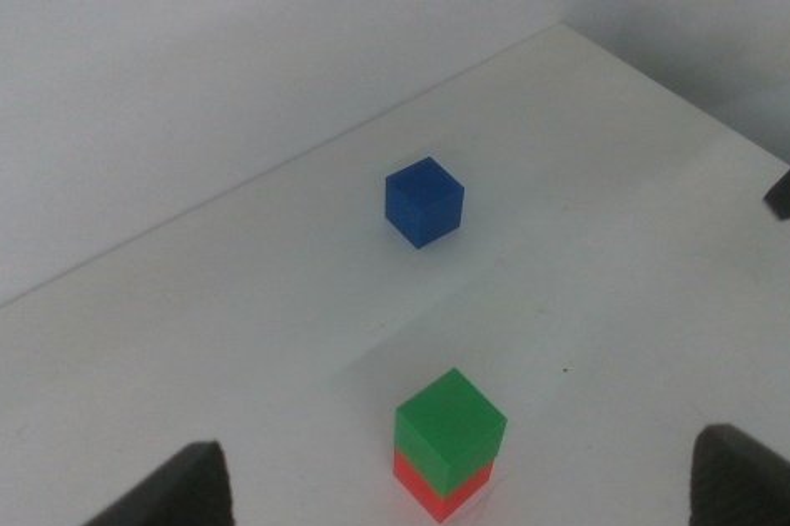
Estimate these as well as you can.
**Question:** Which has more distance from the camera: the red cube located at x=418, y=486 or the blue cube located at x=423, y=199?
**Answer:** blue cube

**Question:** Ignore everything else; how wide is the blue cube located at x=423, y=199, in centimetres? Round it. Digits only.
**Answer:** 8

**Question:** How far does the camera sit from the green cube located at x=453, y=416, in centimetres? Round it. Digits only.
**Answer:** 48

